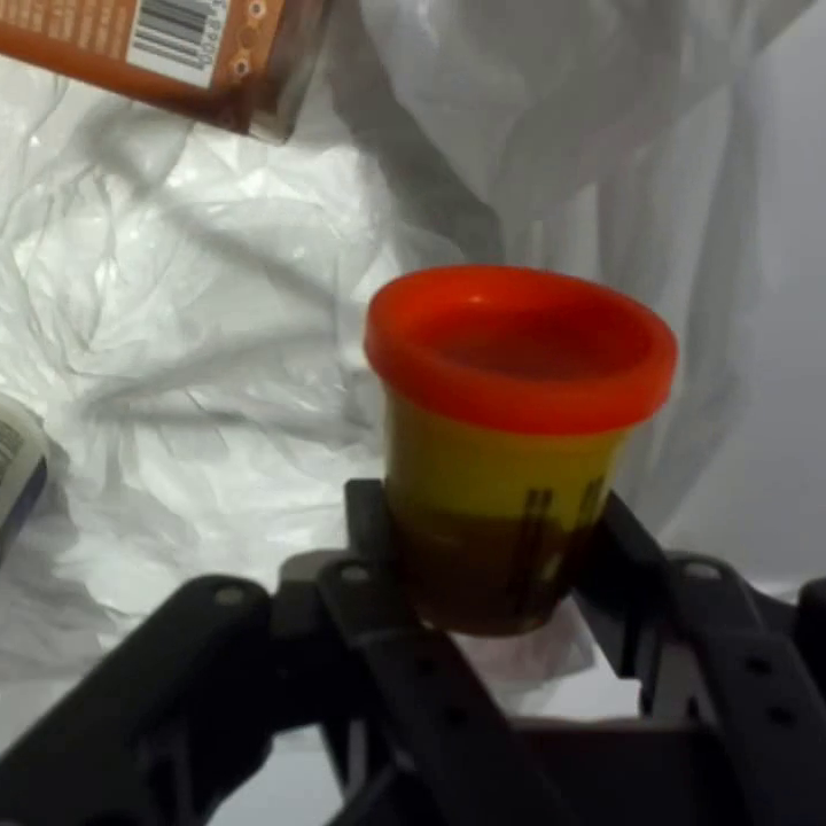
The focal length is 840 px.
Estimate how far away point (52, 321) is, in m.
0.242
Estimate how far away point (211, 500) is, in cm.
28.2
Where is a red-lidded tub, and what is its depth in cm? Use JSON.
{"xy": [520, 442], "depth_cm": 11.9}
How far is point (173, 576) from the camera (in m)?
0.295
